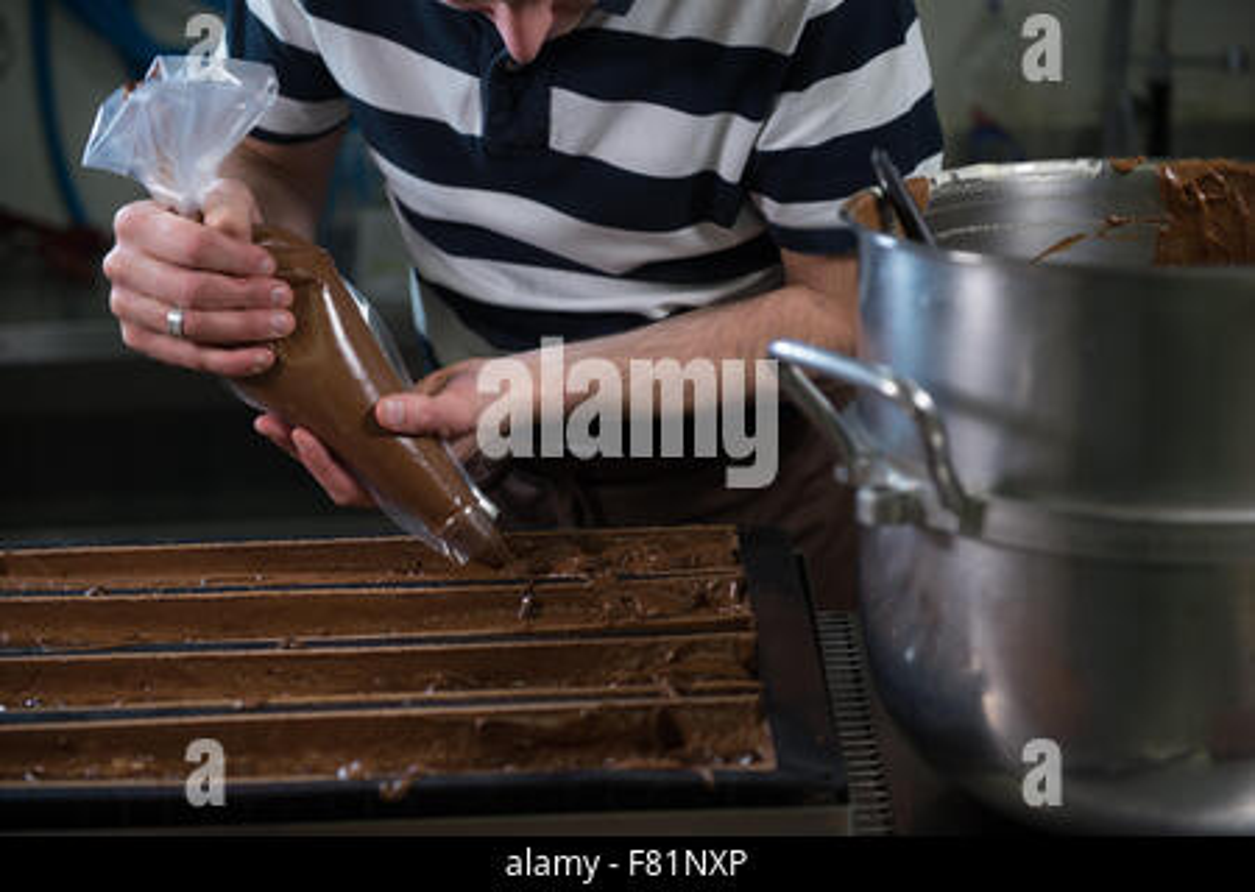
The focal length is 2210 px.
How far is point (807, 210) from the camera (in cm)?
139.5
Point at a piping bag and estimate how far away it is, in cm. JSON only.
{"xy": [324, 308], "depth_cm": 121.6}
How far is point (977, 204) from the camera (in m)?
1.130
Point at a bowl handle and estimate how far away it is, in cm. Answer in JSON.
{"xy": [863, 455], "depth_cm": 98.1}
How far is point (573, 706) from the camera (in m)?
1.048
